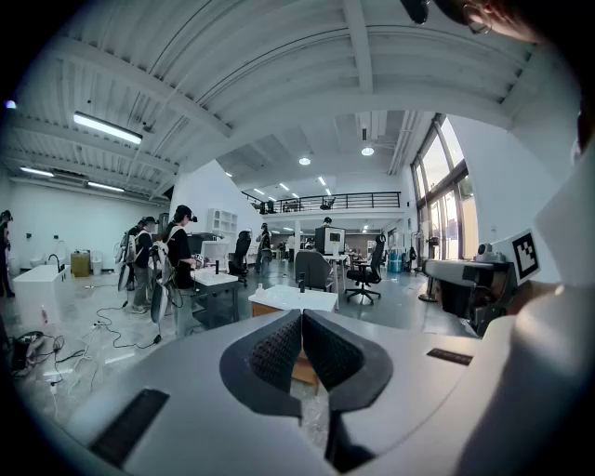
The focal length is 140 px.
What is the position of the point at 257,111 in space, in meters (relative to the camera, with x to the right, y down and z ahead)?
(-0.574, -1.731, 1.456)

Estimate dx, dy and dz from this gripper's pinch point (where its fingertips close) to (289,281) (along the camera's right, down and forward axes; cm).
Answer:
(-27.1, 102.5, 343.4)

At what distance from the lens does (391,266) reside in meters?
4.75

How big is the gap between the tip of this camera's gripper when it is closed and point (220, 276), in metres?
1.78

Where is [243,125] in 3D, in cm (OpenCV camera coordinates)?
(-81.8, -166.0, 162.1)

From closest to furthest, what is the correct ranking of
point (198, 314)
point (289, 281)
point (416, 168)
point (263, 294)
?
point (263, 294) → point (198, 314) → point (289, 281) → point (416, 168)

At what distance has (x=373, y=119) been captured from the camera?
3570 millimetres

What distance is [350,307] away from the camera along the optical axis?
6.255 ft

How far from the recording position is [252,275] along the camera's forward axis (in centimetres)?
389.6

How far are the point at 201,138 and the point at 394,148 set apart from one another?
665.5cm

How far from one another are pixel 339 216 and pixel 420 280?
4.46 metres

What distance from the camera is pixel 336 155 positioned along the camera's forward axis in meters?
6.61

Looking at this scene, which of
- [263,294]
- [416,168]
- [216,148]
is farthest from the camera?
[416,168]

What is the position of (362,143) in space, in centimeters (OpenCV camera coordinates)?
(279.4, -431.8, 529.7)

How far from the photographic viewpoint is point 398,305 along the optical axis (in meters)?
1.83

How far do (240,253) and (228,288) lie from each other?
4.393 ft

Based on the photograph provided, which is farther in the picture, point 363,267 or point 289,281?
point 289,281

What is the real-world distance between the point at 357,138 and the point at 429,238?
4901mm

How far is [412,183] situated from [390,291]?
4843 millimetres

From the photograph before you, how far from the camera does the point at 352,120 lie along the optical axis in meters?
4.16

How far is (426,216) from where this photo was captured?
3.91m

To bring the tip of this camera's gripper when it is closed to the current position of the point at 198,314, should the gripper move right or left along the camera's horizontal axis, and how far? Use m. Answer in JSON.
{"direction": "left", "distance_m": 1.405}

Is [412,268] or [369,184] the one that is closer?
[412,268]

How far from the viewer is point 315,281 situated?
1569 mm

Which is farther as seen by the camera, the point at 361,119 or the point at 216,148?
the point at 361,119

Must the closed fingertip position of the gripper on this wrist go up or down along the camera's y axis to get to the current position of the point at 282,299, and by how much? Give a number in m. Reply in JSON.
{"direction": "down", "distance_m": 0.412}

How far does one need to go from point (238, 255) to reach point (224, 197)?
269.7cm
